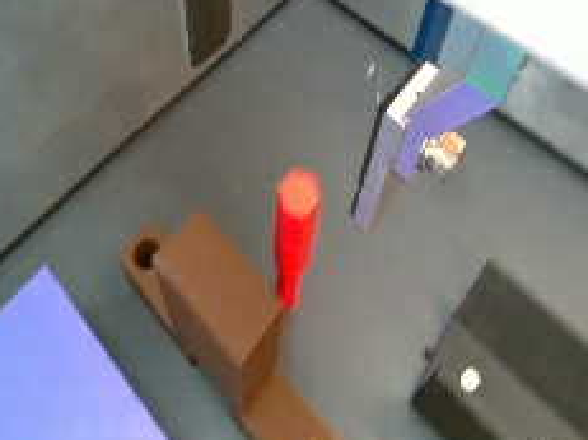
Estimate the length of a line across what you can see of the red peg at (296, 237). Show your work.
Actual span: about 2.2 cm
Edge pixels: (274, 236), (312, 239)
Apparent span = sqrt((312 - 274)^2 + (239 - 236)^2) = 38 px
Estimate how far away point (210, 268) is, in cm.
19.3
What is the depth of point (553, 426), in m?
0.251
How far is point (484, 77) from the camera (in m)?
0.091
